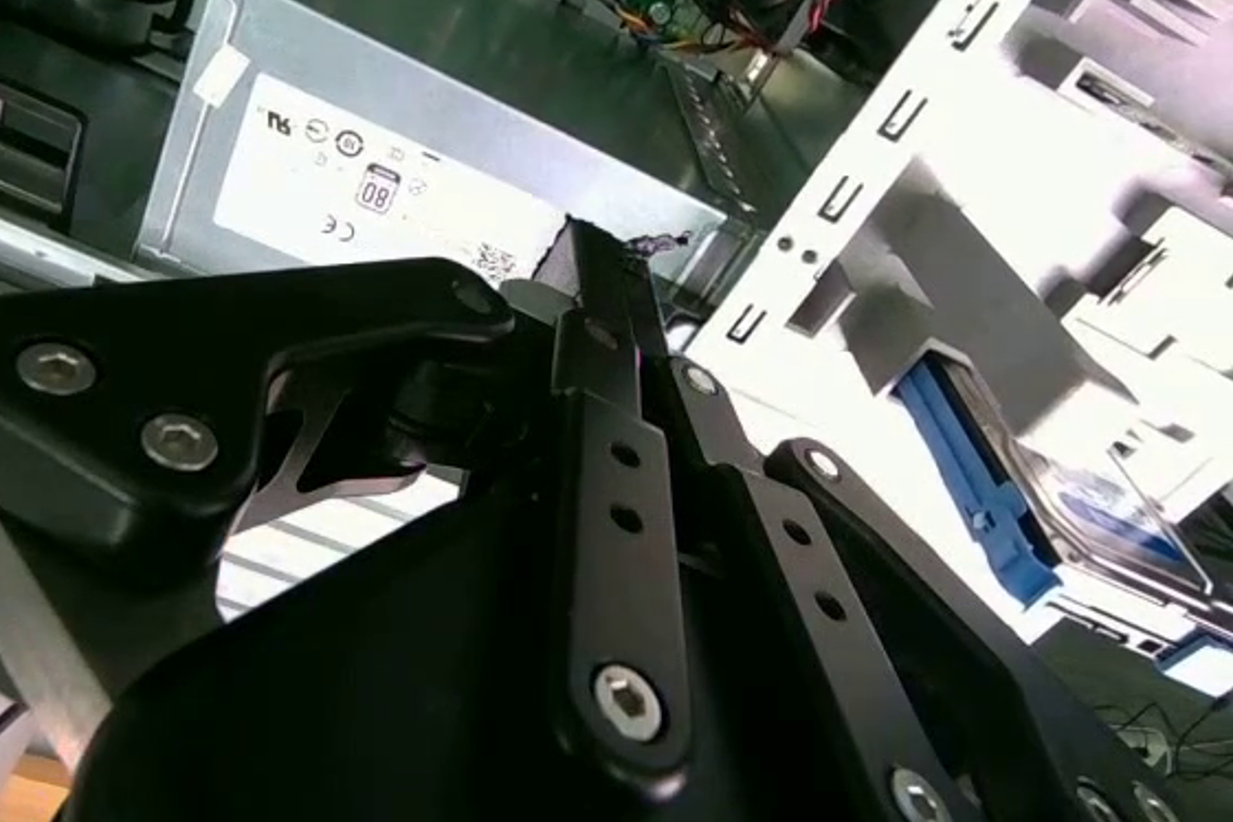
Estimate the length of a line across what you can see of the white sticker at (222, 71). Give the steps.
Actual size ≈ 1.4 cm
Edges: (204, 99), (236, 52)
Size in pixels = √((236 − 204)² + (99 − 52)²) = 57 px
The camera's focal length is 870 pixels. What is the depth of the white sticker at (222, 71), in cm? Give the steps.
Distance from the camera = focal length × actual size / size in pixels = 870 × 1.4 / 57 = 21.4 cm
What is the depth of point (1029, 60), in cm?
33.6
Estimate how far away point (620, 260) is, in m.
0.153
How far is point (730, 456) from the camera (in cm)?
10.9
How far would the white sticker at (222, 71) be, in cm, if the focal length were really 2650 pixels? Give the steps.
Distance from the camera = focal length × actual size / size in pixels = 2650 × 1.4 / 57 = 65.1 cm
